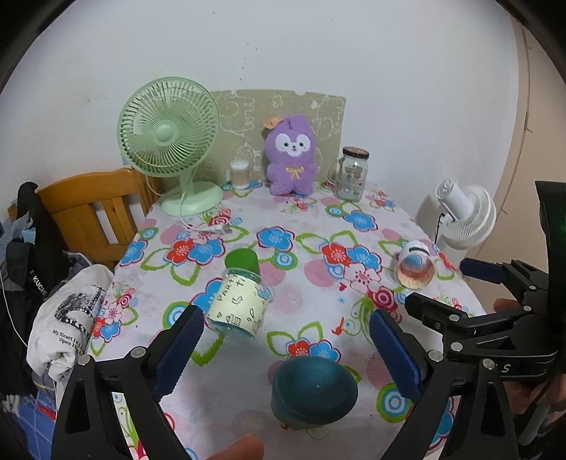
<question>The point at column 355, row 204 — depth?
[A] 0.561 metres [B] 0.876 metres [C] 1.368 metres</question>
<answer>[A]</answer>
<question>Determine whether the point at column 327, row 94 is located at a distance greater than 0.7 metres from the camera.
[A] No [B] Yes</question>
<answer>[A]</answer>
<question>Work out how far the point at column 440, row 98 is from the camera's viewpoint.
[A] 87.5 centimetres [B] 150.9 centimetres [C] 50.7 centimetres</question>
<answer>[C]</answer>
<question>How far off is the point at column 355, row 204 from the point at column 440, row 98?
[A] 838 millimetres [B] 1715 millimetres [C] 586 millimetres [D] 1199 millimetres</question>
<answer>[C]</answer>
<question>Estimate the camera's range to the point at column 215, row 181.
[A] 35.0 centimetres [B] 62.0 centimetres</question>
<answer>[B]</answer>
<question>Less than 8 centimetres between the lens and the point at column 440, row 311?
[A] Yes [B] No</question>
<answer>[B]</answer>
